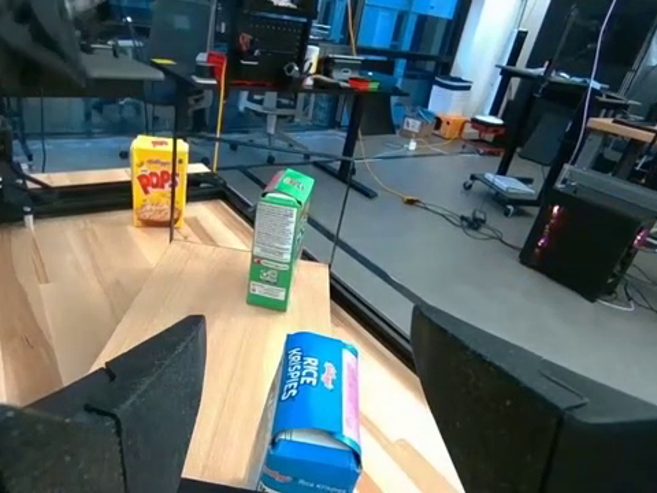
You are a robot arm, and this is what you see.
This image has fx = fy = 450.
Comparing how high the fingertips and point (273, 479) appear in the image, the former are higher.
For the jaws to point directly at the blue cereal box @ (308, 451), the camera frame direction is down.
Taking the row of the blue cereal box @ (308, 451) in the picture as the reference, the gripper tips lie above it.
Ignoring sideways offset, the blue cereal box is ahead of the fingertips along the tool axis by 35 millimetres.
